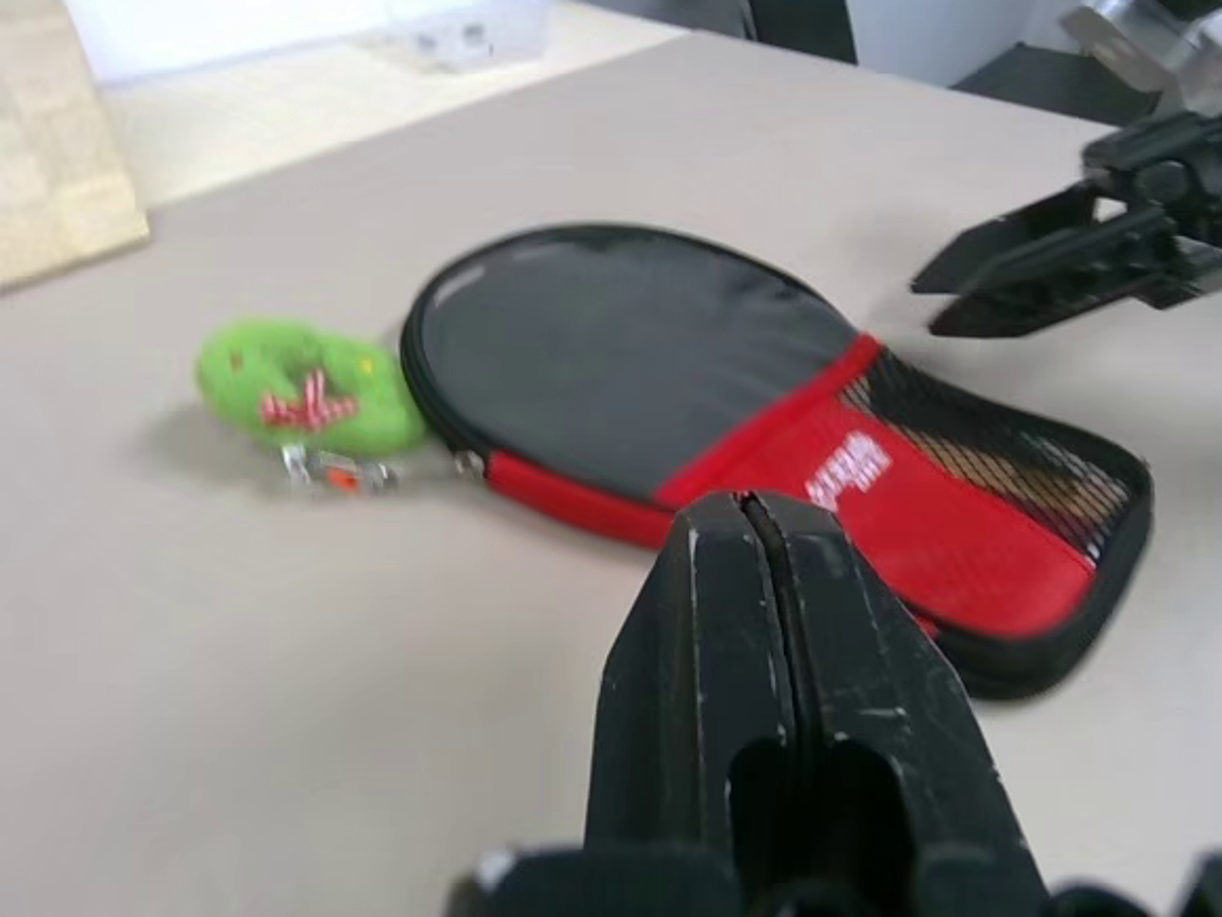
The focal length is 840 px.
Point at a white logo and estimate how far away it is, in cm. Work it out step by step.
Pixel: (858, 464)
Edges: (828, 458), (866, 491)
Apparent span = sqrt((866 - 828)^2 + (491 - 458)^2) = 50 px
Physical span ≈ 1.6 cm
Depth = focal length * physical span / apparent span = 840 * 1.6 / 50 = 26.9 cm
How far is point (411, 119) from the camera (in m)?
0.540
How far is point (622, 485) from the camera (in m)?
0.258
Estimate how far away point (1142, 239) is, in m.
0.265
